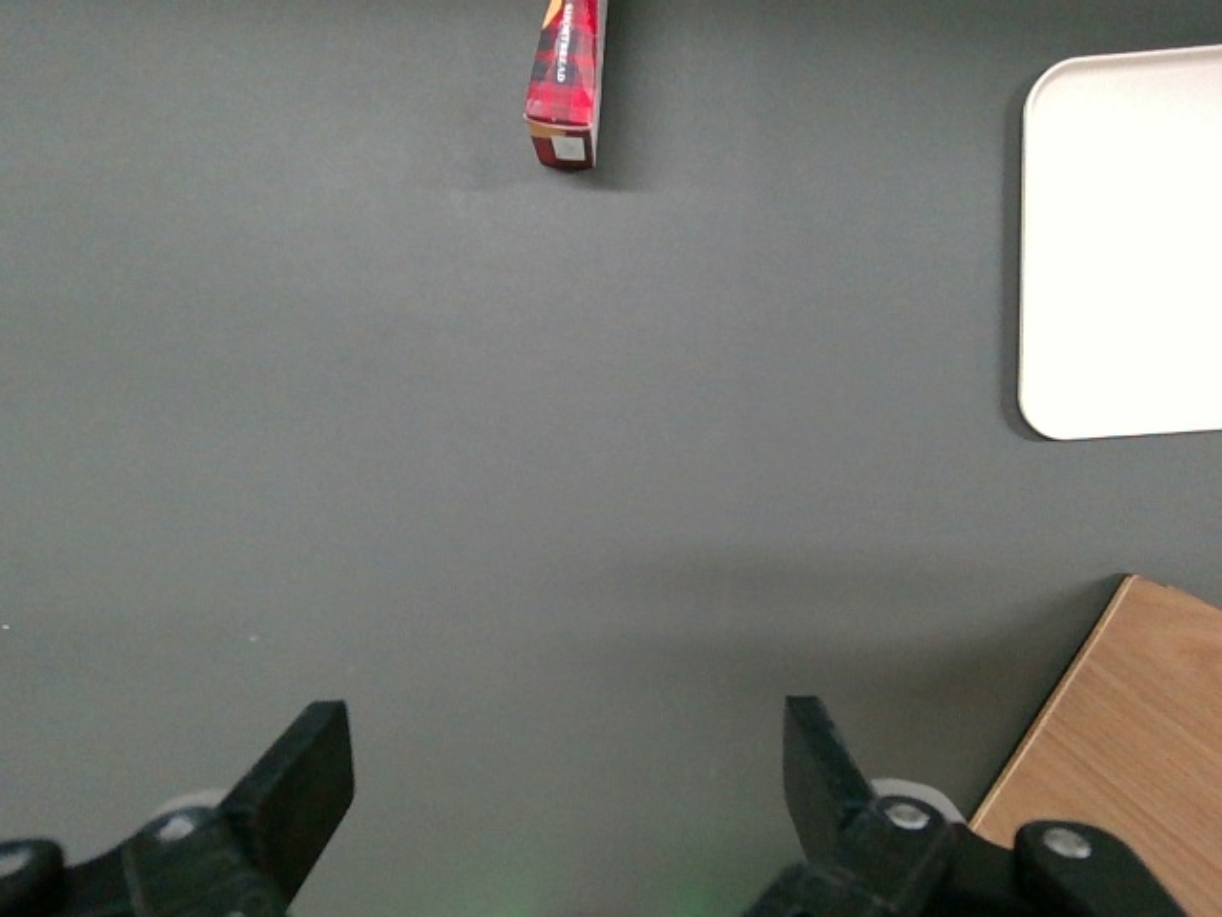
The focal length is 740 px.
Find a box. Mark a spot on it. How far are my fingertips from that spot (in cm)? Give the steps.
Where the fingertips would meet: at (561, 705), depth ≈ 16.3 cm
Box: at (566, 77), depth ≈ 42.4 cm
Forward = object depth − fingertip depth = 42.4 − 16.3 = 26.1 cm
Right of the fingertips ≈ -1.7 cm
Down from the fingertips ≈ -27.7 cm
Straight-line distance = √(forward² + right² + down²) = √(26.1² + (-1.7)² + (-27.7)²) = 38.1 cm
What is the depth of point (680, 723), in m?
0.60
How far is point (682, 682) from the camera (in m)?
0.59
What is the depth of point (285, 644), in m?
0.59
